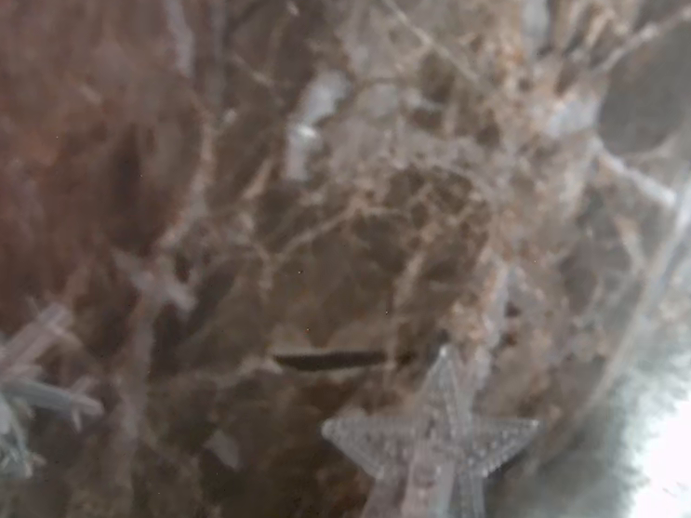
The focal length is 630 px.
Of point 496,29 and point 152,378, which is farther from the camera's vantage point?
point 152,378

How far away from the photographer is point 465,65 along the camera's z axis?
0.08m

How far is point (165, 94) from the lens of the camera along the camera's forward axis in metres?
0.09

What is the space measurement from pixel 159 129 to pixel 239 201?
1.5 centimetres

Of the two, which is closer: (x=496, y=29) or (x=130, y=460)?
(x=496, y=29)

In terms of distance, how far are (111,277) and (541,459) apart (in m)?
0.07

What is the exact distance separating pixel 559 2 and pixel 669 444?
0.198ft

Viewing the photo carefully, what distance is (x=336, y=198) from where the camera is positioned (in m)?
0.09

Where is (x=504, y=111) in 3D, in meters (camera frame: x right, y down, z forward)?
(0.022, -0.019, 0.081)

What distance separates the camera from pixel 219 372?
9.8 cm

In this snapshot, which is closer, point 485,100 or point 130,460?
point 485,100

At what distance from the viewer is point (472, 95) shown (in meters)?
0.08

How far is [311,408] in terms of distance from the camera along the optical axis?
9.7 centimetres

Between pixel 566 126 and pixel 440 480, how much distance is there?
0.05m

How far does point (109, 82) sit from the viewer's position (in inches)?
3.59

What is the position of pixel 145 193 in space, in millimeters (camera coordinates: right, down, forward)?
(-28, -9, 94)

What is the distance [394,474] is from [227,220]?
43 mm

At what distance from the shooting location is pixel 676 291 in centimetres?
8.2

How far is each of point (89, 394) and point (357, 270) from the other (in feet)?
0.15

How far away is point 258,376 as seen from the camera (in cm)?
9.7

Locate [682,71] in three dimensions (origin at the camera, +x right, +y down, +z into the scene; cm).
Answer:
(4.4, -2.3, 7.5)
